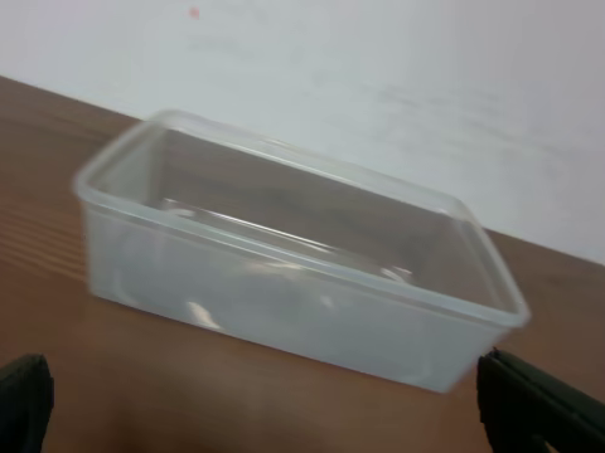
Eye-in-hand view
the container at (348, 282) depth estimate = 10 inches
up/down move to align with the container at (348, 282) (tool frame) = down: 3 inches
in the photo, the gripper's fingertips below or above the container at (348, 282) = below
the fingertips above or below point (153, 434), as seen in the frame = above
